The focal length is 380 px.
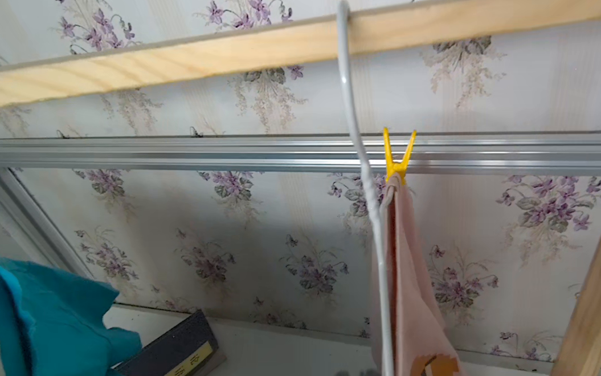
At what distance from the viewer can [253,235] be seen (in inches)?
26.02

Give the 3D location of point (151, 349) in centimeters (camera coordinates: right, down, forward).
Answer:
(-27.1, 28.0, 77.6)

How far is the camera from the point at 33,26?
1.766 ft

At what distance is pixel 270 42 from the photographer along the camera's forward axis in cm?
13.2

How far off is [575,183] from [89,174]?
0.728m

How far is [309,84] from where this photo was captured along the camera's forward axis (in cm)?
46.7

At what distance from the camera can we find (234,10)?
17.36 inches

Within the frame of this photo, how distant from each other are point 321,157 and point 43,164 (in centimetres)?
45.3

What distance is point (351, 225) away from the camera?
579 millimetres

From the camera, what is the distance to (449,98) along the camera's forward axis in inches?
16.47

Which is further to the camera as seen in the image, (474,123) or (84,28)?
(84,28)

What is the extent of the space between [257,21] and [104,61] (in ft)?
1.063

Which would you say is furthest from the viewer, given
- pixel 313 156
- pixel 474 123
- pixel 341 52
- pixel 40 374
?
pixel 313 156

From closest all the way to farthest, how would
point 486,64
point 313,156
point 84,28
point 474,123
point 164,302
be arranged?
1. point 486,64
2. point 474,123
3. point 313,156
4. point 84,28
5. point 164,302

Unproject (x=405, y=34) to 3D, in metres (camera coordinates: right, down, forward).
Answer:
(0.036, -0.049, 0.126)

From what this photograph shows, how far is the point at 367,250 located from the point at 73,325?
0.376 meters

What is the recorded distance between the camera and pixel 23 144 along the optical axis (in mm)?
660

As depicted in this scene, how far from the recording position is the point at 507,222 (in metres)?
0.486

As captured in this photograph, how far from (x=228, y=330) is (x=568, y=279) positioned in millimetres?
600

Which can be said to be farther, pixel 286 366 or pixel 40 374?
pixel 286 366

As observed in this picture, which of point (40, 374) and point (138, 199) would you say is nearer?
point (40, 374)

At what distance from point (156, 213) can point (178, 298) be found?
223 mm

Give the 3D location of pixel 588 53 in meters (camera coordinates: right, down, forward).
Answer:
(0.289, -0.125, 0.342)
